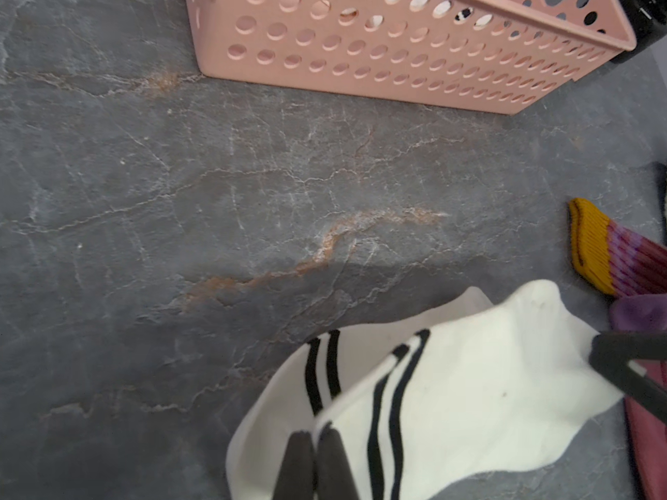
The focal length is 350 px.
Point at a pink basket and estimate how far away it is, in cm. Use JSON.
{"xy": [350, 27], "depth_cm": 16.7}
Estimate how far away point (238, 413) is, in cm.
14.7
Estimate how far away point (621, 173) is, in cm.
37.2
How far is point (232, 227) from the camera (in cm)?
16.8
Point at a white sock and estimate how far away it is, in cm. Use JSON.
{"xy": [481, 397], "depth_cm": 15.3}
